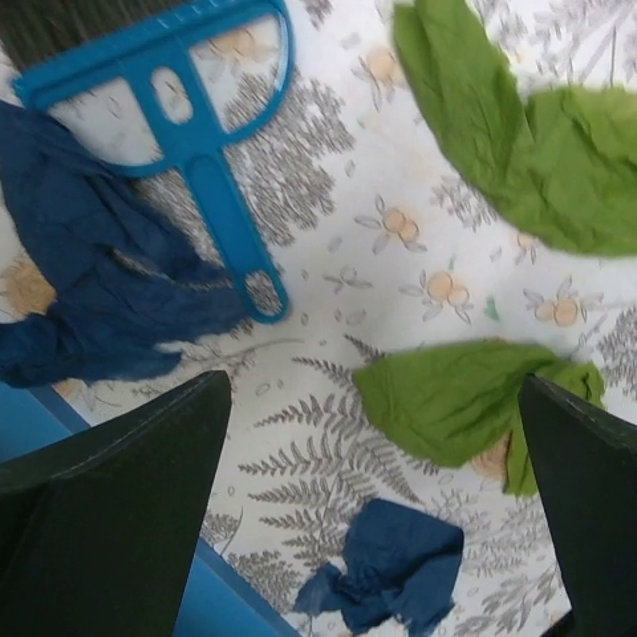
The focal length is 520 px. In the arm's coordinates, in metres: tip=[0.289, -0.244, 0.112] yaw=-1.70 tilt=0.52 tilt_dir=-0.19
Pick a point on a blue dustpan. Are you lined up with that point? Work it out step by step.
Blue dustpan: at (155, 45)
Where the gripper would land: (370, 290)
Error right in the image ≈ -0.080 m
Error up in the image ≈ 0.098 m
Image right, in the arm's axes = (cos(yaw), sin(yaw)) = (cos(-1.70), sin(-1.70)) = (-0.129, -0.992)
Image up, in the arm's axes = (-sin(yaw), cos(yaw)) = (0.992, -0.129)
Move = error right × image right + error up × image up = -0.080 × (-0.129, -0.992) + 0.098 × (0.992, -0.129) = (0.108, 0.067) m
Target = tip + move = (0.289, -0.244) + (0.108, 0.067) = (0.397, -0.177) m
Length of the move = √(0.108² + 0.067²) = 0.127 m
Lined up (within 0.02 m)? 0.127 ≥ 0.02, so no
